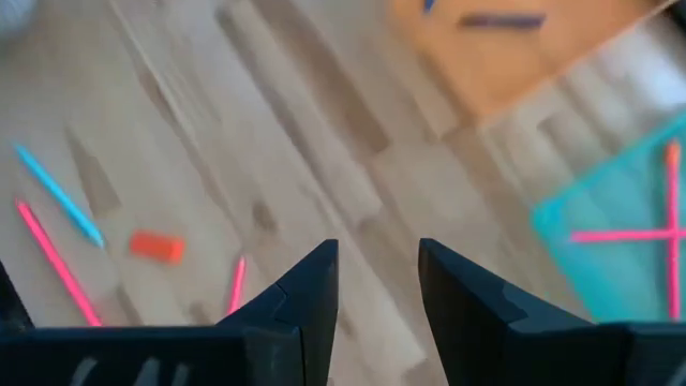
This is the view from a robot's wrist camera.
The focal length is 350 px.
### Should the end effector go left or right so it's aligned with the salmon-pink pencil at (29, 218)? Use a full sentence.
Compared with the jaws, the salmon-pink pencil at (29, 218) is off to the left.

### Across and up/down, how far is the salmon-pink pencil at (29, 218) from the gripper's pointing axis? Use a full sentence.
To line the gripper up with the salmon-pink pencil at (29, 218) in its own frame, it should move 341 mm to the left and 92 mm down.

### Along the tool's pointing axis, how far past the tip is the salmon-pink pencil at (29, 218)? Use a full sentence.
Only counting the approach direction, the salmon-pink pencil at (29, 218) is forward of the fingertip plane by 226 mm.

